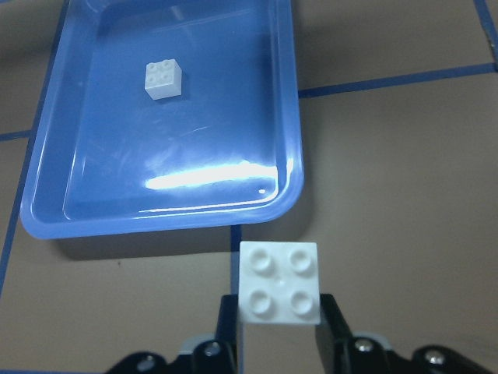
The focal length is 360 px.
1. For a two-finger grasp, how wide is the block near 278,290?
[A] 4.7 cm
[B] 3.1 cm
B
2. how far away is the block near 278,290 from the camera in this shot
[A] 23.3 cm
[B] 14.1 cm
B
